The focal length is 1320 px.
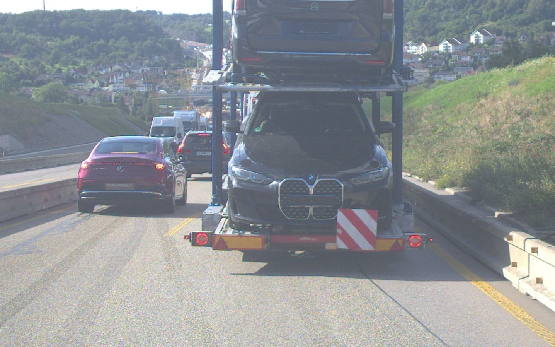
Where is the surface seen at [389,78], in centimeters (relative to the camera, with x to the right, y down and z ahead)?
(126, -106, 1485)

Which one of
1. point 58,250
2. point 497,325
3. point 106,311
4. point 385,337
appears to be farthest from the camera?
point 58,250

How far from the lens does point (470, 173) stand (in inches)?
1411

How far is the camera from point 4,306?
11688 mm

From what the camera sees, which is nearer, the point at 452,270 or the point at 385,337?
the point at 385,337

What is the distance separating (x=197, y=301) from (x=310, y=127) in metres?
3.21

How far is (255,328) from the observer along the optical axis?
1042 cm

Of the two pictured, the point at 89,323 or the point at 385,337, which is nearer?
the point at 385,337

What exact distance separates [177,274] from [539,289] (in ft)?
13.5

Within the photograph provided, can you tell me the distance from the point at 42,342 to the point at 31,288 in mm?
3411

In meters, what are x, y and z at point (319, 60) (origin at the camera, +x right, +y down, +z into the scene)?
(0.46, -1.22, 14.39)

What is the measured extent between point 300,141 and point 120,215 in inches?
390

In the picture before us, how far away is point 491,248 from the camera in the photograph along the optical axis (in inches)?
629

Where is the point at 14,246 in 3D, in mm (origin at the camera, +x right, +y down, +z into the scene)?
(-3474, 956, 17531)

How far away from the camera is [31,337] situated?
32.3 feet

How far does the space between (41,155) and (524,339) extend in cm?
4865

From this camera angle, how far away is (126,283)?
1346 cm

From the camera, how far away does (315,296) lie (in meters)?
12.5

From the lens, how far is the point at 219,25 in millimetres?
17239

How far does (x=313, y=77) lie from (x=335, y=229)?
185 cm

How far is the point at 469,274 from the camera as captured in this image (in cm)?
1434

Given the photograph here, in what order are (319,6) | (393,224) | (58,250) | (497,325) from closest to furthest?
(497,325) → (393,224) → (319,6) → (58,250)
